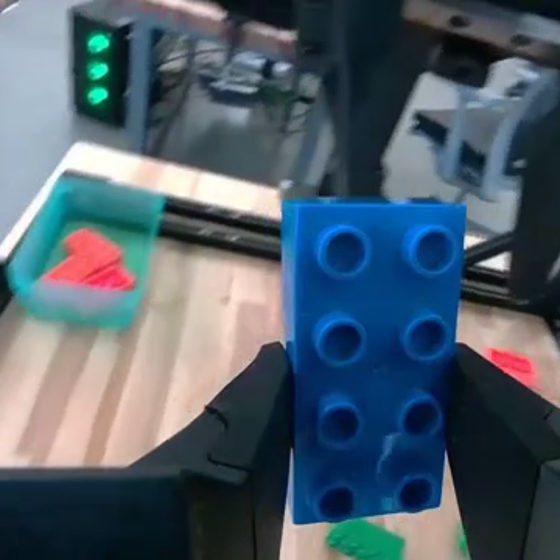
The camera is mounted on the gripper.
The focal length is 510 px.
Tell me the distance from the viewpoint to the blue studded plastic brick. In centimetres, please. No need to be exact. 10
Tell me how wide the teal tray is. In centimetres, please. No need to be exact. 14
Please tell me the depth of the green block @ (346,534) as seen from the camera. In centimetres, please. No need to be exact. 44
